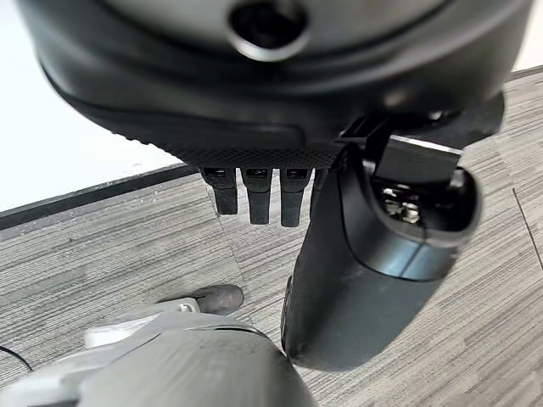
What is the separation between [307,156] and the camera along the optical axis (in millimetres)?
73

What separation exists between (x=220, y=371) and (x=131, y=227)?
0.539m

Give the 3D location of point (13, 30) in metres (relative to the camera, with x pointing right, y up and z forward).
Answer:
(-0.306, 0.209, 0.281)

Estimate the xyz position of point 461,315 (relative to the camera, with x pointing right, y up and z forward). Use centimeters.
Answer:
(49.4, -28.0, 71.5)

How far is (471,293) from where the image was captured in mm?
733

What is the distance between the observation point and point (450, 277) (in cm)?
72.0

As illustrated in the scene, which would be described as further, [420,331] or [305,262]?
[420,331]

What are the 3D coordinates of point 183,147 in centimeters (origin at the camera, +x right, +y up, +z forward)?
(-2.7, 1.8, 7.1)

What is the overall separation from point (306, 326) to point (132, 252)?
22.09 inches

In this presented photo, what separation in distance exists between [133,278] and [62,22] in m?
0.589

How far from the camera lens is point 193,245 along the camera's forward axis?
0.568 meters

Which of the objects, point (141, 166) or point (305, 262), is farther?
point (141, 166)

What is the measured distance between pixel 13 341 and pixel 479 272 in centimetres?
112.1

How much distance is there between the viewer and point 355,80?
1.86 inches

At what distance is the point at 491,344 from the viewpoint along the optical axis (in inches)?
28.82

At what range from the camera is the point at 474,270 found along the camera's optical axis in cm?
74.7

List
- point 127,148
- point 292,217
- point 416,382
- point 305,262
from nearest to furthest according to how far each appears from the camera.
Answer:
point 305,262, point 292,217, point 127,148, point 416,382

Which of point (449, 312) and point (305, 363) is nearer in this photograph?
point (305, 363)

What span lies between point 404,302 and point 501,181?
1.018 meters

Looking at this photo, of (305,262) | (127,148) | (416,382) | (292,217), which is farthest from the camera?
(416,382)

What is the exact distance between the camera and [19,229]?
0.501 metres

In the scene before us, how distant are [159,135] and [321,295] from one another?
58mm

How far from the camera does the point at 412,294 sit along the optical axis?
0.060 m
